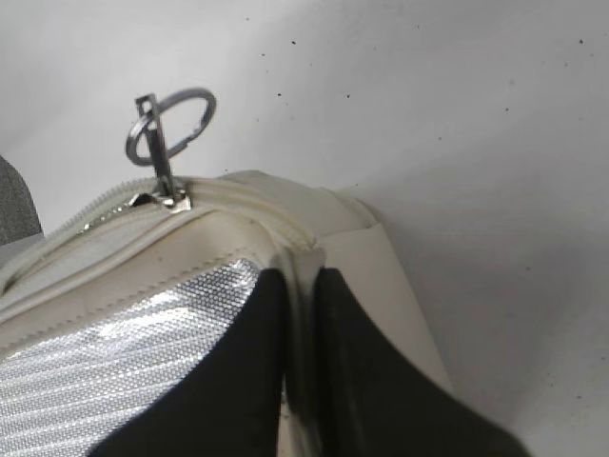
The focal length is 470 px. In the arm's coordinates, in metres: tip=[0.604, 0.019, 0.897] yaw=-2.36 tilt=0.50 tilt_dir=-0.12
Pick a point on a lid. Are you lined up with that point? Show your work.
Lid: pixel (303, 287)
Where the gripper would land: (373, 251)
Error right in the image: about 0.004 m
Error up in the image: about 0.009 m (as if seen from straight overhead; perspective puts the point's pixel below the landing spot)
Image right, in the arm's axes = (cos(yaw), sin(yaw)) = (cos(-2.36), sin(-2.36)) = (-0.710, -0.704)
Image up, in the arm's axes = (-sin(yaw), cos(yaw)) = (0.704, -0.710)
Move = error right * image right + error up * image up = 0.004 * (-0.710, -0.704) + 0.009 * (0.704, -0.710) = (0.003, -0.009) m
Goal = tip + move = (0.604, 0.019) + (0.003, -0.009) = (0.607, 0.010) m
Length of the move = sqrt(0.003^2 + (-0.009)^2) = 0.009 m
Lined up (within 0.02 m)? 0.009 < 0.02, so yes
